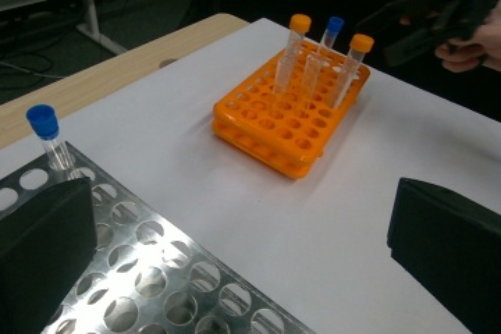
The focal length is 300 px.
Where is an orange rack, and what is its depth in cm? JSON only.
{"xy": [280, 127], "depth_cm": 32.9}
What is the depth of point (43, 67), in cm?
151.5
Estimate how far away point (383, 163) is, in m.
0.382
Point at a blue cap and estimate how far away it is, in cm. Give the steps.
Position in the image: (41, 116)
Opposite edges: (37, 105), (48, 138)
Size in pixels = √((48 − 37)² + (138 − 105)²) = 35 px
Actual size ≈ 2.2 cm
Depth = focal length × actual size ÷ size in pixels = 300 × 2.2 ÷ 35 = 18.9 cm
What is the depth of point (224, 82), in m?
0.453
